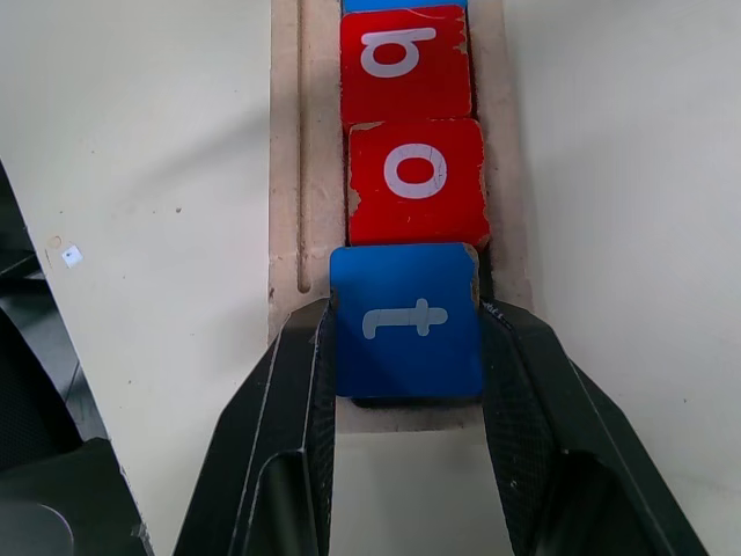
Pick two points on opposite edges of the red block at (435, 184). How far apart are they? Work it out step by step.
Physical size ≈ 3.2 cm
Edges: (349, 184), (483, 184)
Size in pixels = 483 - 349 = 134 px
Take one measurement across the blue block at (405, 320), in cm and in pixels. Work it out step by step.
Physical size ≈ 3.1 cm
Edges: (403, 246), (408, 396)
Size in pixels = √((408 - 403)² + (396 - 246)²) = 150 px
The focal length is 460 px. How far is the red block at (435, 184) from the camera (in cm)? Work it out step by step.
Depth = focal length × physical size / size in pixels = 460 × 3.2 / 134 = 11.0 cm
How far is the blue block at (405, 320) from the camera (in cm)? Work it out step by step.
Depth = focal length × physical size / size in pixels = 460 × 3.1 / 150 = 9.5 cm
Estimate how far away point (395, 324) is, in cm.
9.6
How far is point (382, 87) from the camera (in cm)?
11.6
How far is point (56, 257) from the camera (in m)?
0.144
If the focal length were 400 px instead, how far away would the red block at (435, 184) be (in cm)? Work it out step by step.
Depth = focal length × physical size / size in pixels = 400 × 3.2 / 134 = 9.6 cm
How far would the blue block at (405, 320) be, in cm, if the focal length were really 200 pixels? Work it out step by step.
Depth = focal length × physical size / size in pixels = 200 × 3.1 / 150 = 4.1 cm
